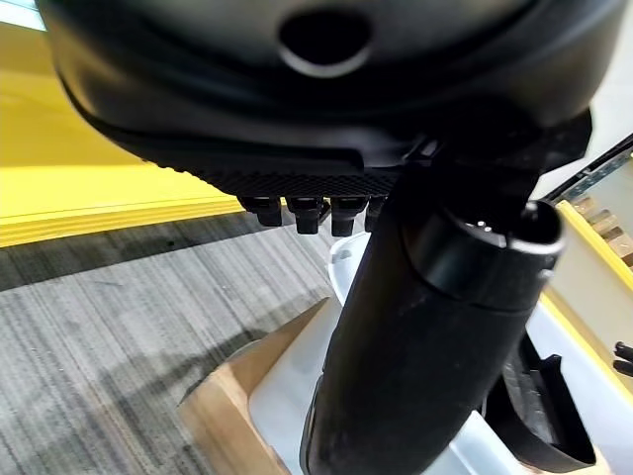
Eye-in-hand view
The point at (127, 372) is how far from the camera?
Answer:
0.460 m.
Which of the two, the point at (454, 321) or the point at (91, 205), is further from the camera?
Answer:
The point at (91, 205).
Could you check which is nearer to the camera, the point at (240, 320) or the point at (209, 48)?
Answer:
The point at (209, 48).
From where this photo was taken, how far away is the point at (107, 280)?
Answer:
0.518 m.
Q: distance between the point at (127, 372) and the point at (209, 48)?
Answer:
0.550 m.
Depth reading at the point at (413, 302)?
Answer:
0.065 m.
